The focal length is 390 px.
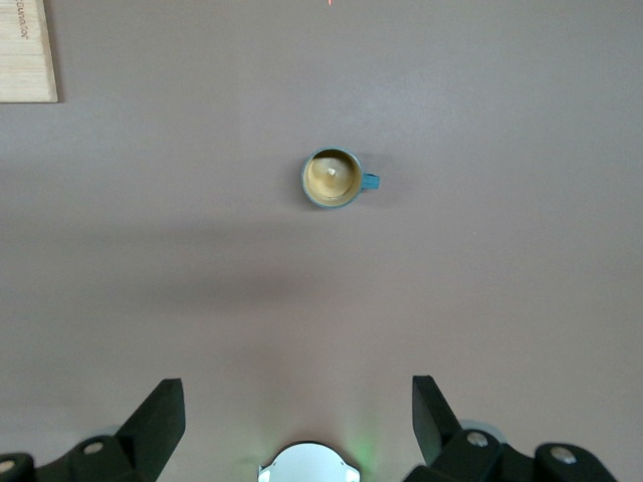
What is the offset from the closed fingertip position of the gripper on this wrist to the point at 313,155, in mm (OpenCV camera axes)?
(-4, -191, 422)

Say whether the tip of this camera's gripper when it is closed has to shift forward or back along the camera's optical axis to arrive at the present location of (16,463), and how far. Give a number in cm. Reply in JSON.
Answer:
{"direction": "back", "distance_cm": 6.7}

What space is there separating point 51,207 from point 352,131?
1.665 feet

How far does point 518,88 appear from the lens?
22.82 inches

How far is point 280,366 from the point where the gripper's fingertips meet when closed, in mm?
554

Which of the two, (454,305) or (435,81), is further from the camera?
(454,305)

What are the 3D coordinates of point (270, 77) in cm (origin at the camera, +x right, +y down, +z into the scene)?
(-8.0, -24.9, 58.5)

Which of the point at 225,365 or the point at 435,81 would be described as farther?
the point at 225,365

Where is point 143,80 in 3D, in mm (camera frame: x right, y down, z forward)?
(-276, -247, 589)

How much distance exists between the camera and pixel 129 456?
11.2 cm

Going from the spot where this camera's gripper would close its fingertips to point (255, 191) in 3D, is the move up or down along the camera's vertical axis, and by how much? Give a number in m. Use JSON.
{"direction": "up", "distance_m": 0.142}

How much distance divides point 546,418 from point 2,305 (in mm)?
992

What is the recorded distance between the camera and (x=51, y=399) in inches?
28.21

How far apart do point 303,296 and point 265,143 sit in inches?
10.21

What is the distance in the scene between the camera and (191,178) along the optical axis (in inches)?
24.42

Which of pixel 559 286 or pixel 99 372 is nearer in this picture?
pixel 559 286

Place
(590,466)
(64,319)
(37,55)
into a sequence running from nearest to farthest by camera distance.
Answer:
(590,466) → (37,55) → (64,319)

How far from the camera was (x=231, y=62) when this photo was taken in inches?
22.86

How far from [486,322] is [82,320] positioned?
0.705 m

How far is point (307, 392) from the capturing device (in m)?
0.701

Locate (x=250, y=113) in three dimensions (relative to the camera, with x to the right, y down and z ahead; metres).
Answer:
(-0.113, -0.198, 0.597)

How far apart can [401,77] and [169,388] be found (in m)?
0.557

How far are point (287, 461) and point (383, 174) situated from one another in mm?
532

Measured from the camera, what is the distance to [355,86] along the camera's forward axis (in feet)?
1.918

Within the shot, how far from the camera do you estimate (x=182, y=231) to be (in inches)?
25.20

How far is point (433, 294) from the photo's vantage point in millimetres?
654

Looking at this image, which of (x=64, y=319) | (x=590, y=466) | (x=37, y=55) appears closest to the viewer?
(x=590, y=466)
